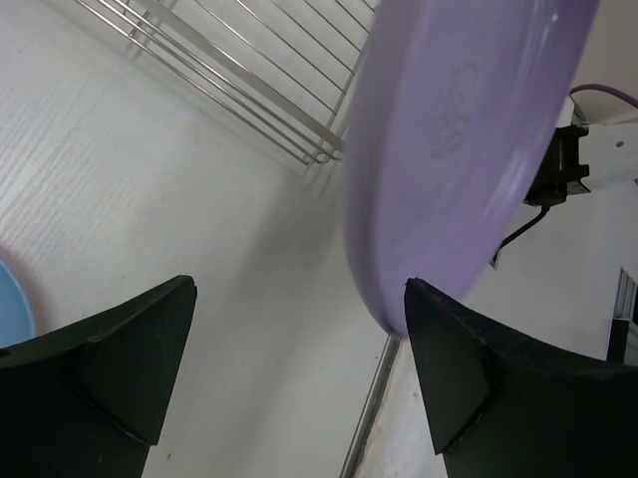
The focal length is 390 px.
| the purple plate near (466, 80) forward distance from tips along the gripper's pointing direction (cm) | 9 |
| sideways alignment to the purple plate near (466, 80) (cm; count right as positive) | +8 |
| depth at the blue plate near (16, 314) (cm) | 27 |
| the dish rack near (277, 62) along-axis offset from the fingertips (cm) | 33 |
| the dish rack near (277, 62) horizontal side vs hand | left |
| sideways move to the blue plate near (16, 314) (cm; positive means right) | -20 |
